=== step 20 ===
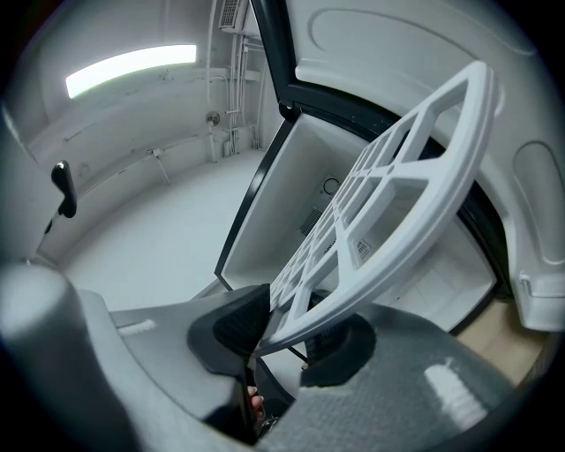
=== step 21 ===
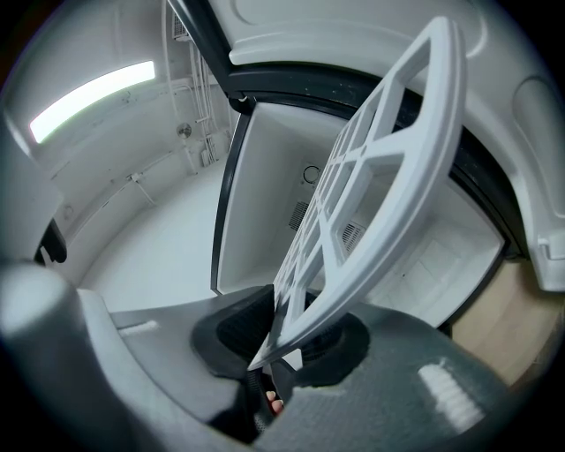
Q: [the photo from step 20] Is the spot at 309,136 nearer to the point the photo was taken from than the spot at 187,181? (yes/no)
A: Yes.
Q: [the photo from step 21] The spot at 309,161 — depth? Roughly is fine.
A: Maybe 31 centimeters.
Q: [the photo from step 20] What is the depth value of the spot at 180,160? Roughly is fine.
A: 137 centimeters.
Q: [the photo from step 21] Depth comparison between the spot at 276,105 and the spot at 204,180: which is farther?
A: The spot at 204,180.
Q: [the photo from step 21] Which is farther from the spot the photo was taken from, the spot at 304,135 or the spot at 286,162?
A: The spot at 286,162 is further.
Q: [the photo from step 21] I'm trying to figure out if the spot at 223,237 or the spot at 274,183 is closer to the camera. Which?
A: The spot at 223,237 sits closer.
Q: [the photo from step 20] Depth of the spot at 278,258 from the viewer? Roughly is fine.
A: Around 44 centimeters.
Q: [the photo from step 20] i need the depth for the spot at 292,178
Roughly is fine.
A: I'd say 25 centimeters.
